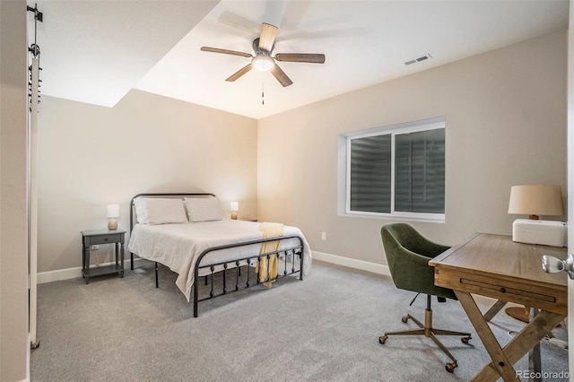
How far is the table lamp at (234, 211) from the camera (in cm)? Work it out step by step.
Edges: (234, 201), (234, 219)
Physical size: about 34.0 cm
Size in the image = 219 - 201 = 18 px
Focal length: about 270 px
Distance from the camera = focal length * physical size / size in the image = 270 * 34.0 / 18 = 510.0 cm
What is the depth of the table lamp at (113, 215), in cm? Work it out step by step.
Edges: (112, 203), (112, 230)
Physical size: about 35.6 cm
Size in the image = 230 - 203 = 27 px
Distance from the camera = focal length * physical size / size in the image = 270 * 35.6 / 27 = 356.0 cm
